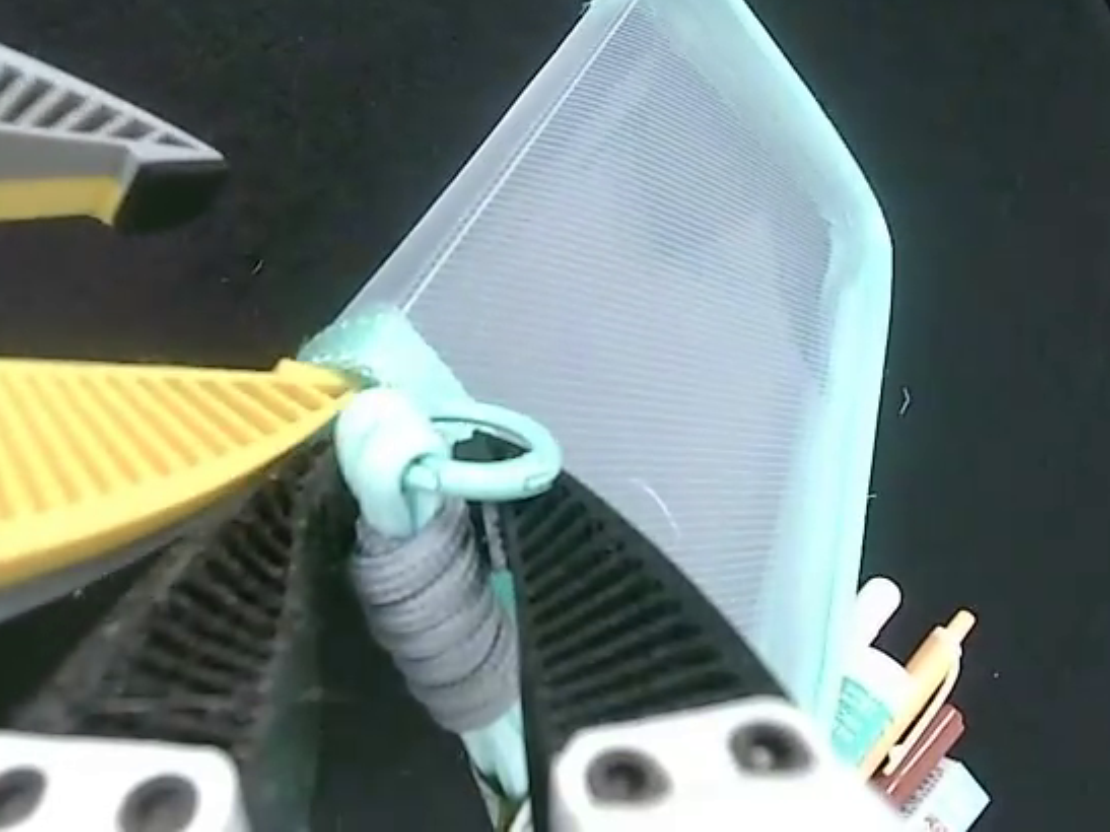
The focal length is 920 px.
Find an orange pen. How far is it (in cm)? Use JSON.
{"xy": [934, 664], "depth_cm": 29.7}
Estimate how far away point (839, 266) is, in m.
0.31
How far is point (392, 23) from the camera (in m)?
0.27
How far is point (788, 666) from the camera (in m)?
0.27
